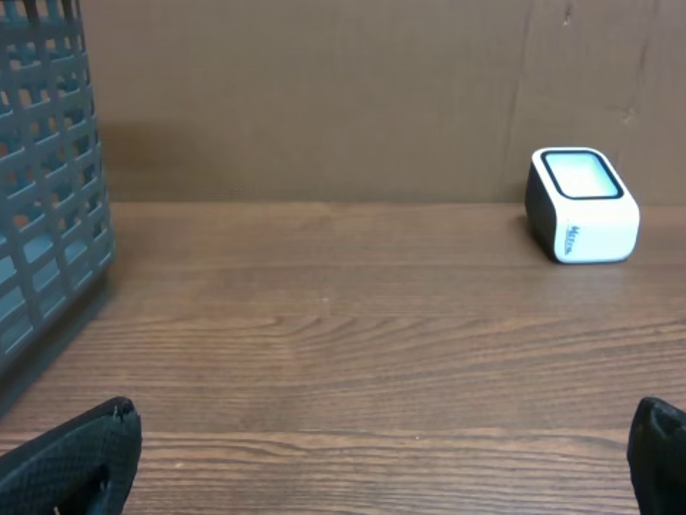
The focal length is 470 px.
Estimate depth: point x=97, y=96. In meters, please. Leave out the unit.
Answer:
0.602
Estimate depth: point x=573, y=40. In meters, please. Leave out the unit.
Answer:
0.513
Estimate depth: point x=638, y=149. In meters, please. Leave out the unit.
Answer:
0.565
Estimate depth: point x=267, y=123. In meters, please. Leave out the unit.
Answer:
0.597
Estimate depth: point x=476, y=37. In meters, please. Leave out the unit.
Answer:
0.523
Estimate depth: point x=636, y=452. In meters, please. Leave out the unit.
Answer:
0.077
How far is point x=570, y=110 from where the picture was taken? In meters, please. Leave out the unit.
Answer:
0.551
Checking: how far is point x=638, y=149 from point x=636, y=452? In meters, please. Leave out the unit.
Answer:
0.612
